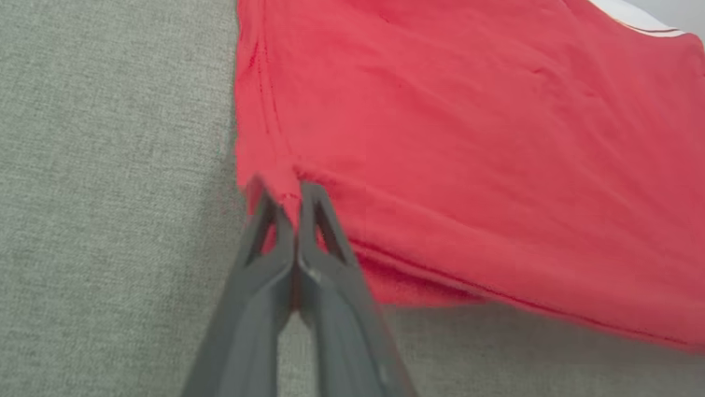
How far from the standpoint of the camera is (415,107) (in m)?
0.24

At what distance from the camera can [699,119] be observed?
364mm

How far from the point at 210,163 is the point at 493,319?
0.13m

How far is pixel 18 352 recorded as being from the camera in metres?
0.12

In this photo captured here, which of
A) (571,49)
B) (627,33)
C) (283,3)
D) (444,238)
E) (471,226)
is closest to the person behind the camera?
(444,238)

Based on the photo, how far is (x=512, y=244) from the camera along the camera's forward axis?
21.3 cm

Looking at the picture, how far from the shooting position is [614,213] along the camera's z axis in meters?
0.26

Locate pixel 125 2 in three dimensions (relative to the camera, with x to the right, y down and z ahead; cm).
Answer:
(-10.7, -9.4, 19.7)

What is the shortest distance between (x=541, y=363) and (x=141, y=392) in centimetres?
15.4

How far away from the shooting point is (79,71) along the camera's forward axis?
0.17m

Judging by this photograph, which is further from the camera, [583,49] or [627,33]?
[627,33]

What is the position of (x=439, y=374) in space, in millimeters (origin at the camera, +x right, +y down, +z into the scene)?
(31, 64, 175)

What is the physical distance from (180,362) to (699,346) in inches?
9.43

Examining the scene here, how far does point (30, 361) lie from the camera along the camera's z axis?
12.0cm

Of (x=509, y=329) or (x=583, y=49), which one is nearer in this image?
(x=509, y=329)

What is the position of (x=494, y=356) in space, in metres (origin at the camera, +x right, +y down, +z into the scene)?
(0.054, 0.061, 0.189)

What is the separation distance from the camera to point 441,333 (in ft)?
0.60

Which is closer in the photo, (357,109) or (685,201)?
(357,109)

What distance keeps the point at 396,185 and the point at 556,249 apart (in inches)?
3.30

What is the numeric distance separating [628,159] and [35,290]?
313 mm

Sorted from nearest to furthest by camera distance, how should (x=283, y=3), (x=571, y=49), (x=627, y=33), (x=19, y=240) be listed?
(x=19, y=240) → (x=283, y=3) → (x=571, y=49) → (x=627, y=33)

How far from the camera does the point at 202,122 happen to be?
0.592 feet
